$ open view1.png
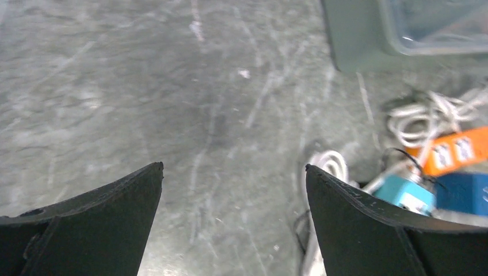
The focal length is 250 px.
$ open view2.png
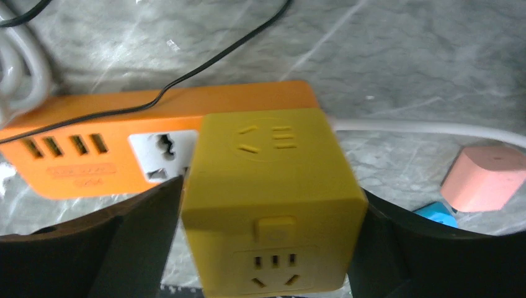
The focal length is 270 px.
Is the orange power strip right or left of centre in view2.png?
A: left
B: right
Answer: A
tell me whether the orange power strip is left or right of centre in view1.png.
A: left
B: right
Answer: B
